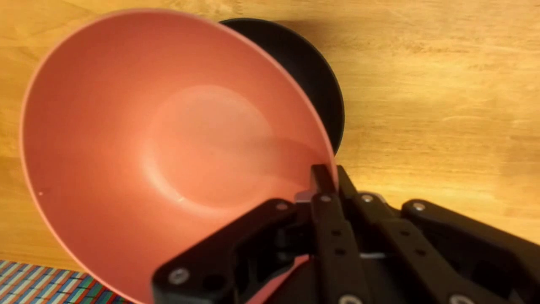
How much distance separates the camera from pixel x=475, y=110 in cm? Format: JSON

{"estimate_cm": 32.1}

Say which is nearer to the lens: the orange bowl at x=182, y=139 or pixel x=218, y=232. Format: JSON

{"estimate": "pixel x=218, y=232"}

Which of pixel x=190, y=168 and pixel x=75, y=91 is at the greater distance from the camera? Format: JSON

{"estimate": "pixel x=190, y=168"}

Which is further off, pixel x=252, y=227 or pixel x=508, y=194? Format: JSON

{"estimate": "pixel x=508, y=194"}

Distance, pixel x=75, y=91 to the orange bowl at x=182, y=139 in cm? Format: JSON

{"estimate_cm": 7.2}

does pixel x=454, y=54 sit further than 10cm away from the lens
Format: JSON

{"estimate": true}

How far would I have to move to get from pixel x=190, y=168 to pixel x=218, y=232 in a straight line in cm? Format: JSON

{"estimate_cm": 13.2}

